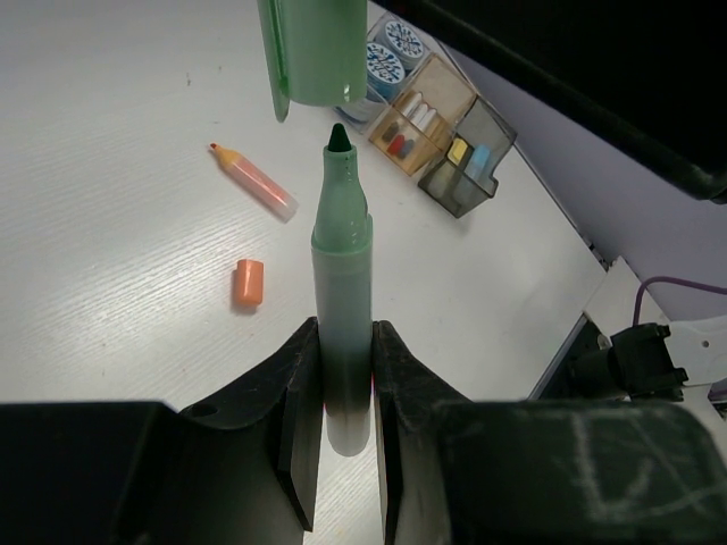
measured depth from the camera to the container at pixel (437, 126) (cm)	62.0
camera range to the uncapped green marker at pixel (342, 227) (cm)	9.7
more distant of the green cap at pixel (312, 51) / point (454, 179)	point (454, 179)
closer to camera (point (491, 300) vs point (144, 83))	point (144, 83)
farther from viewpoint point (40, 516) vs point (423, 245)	point (423, 245)
